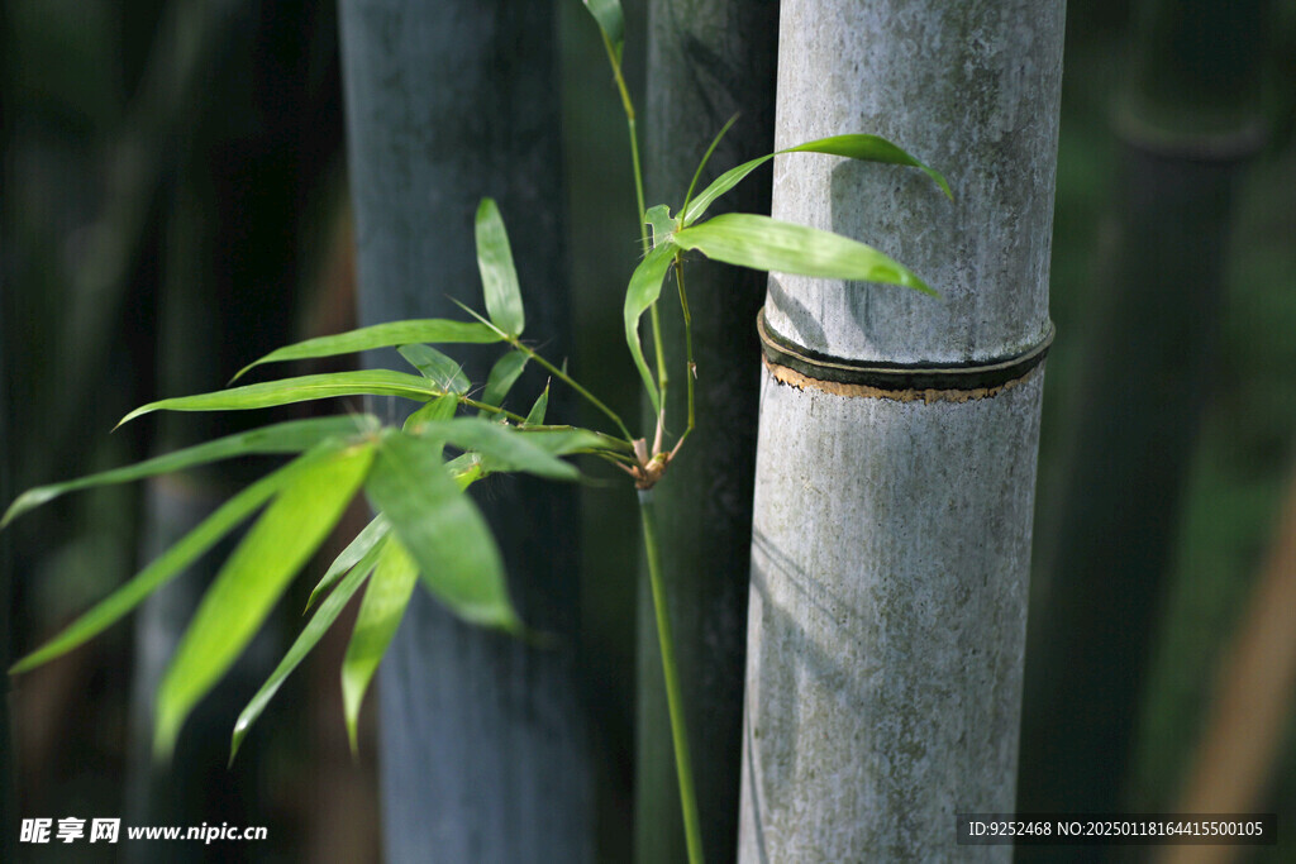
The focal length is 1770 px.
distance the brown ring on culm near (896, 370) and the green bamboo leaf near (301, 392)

20.5 centimetres

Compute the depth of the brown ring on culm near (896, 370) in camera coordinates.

61.0 centimetres

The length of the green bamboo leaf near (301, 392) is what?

11.3 centimetres

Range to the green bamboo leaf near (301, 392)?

61.1 centimetres

